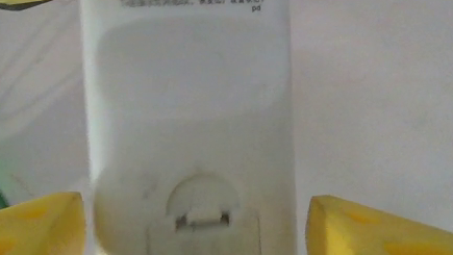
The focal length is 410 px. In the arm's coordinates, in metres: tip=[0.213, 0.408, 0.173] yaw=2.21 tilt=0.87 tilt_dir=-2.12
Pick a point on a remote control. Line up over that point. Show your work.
Remote control: pixel (187, 77)
Spot straight below the gripper: (196, 213)
Error right in the image ~ 0.008 m (measured parallel to the ground, though from here the point appears left of the landing spot)
Error up in the image ~ 0.025 m
Image right, in the arm's axes = (cos(yaw), sin(yaw)) = (cos(2.21), sin(2.21)) = (-0.597, 0.803)
Image up, in the arm's axes = (-sin(yaw), cos(yaw)) = (-0.803, -0.597)
Move = error right * image right + error up * image up = 0.008 * (-0.597, 0.803) + 0.025 * (-0.803, -0.597) = (-0.025, -0.009) m
New position = tip + move = (0.213, 0.408) + (-0.025, -0.009) = (0.188, 0.399) m
Distance to move = sqrt((-0.025)**2 + (-0.009)**2) = 0.027 m
Lined up before the move (within 0.02 m)? 0.027 >= 0.02, so no
